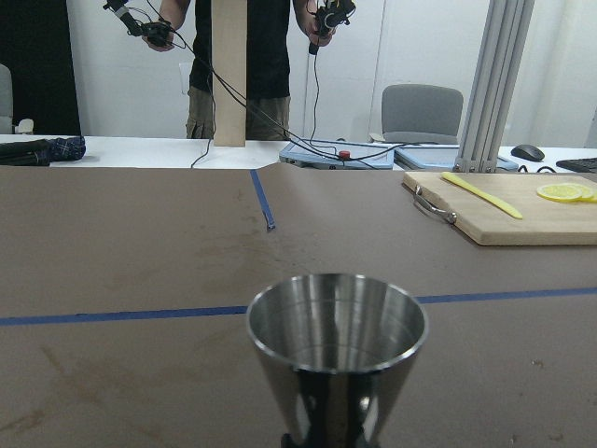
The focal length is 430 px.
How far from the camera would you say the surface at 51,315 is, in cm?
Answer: 32.6 cm
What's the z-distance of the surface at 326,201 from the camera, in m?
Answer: 0.597 m
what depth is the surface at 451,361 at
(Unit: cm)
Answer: 30.6 cm
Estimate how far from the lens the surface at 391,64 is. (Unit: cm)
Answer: 260.4 cm
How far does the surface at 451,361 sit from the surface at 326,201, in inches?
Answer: 12.8 in
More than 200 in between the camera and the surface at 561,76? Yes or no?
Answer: no
